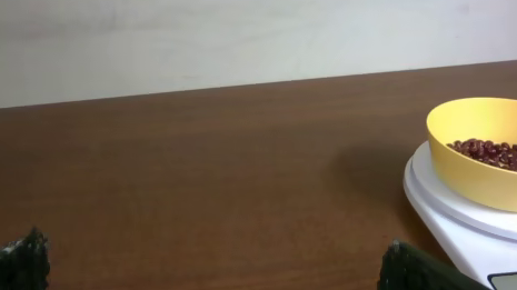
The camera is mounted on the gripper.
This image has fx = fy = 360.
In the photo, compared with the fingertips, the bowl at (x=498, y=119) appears higher.
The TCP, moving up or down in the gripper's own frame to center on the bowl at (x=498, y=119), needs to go 0.065 m down.
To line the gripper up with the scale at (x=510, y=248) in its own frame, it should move 0.214 m right and 0.122 m down.
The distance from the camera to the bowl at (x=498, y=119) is 0.332 m.
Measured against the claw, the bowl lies right.
